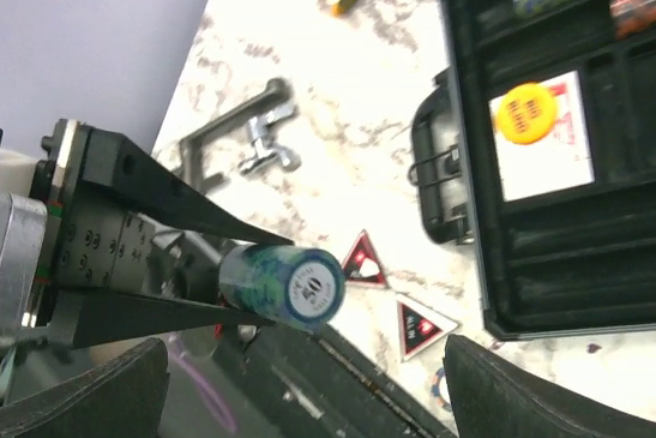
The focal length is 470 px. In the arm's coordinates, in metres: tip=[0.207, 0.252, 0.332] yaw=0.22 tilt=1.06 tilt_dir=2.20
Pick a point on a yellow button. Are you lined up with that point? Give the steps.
Yellow button: at (527, 114)
Where the gripper would land if lowered straight down: (521, 325)
Error right in the picture ~ 0.010 m
Error up in the picture ~ 0.171 m
Picture right, in the arm's axes = (cos(yaw), sin(yaw)) = (cos(0.22), sin(0.22)) = (0.976, 0.218)
Picture up, in the arm's axes = (-sin(yaw), cos(yaw)) = (-0.218, 0.976)
Move = error right * picture right + error up * picture up = 0.010 * (0.976, 0.218) + 0.171 * (-0.218, 0.976) = (-0.028, 0.169) m
New position = tip + move = (0.207, 0.252) + (-0.028, 0.169) = (0.179, 0.421) m
Length of the move = sqrt((-0.028)**2 + 0.169**2) = 0.171 m
Lined up (within 0.02 m)? 0.171 >= 0.02, so no
